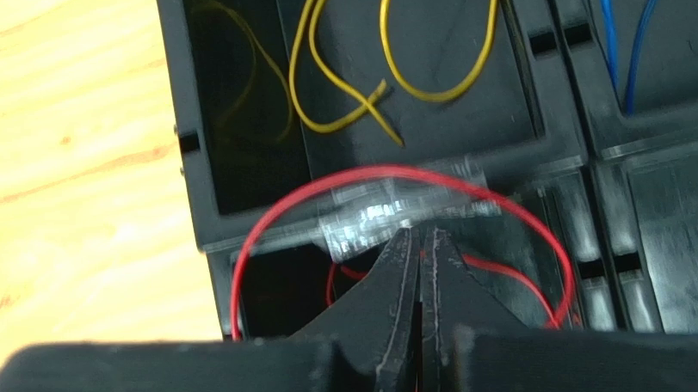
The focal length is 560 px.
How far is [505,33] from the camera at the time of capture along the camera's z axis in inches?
8.83

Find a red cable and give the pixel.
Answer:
(289, 197)

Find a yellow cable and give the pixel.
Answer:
(306, 39)

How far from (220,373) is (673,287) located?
0.222 metres

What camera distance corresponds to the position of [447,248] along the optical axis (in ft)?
0.410

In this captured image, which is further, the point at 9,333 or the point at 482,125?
the point at 9,333

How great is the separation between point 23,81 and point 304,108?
0.527ft

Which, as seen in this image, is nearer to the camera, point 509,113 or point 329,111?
point 509,113

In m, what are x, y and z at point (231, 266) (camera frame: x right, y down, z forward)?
(-0.036, 0.022, 0.180)

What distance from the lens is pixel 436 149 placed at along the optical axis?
234mm

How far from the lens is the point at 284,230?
17.0 centimetres

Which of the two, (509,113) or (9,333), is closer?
(509,113)

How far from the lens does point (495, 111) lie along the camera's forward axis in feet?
0.741

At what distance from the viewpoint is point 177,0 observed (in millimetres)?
185

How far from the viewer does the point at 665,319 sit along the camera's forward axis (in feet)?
0.685

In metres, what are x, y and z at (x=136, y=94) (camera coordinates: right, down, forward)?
(-0.104, -0.050, 0.288)

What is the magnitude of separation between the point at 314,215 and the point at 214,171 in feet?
0.123

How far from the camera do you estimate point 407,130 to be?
0.239m

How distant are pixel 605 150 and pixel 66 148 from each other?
0.872 ft
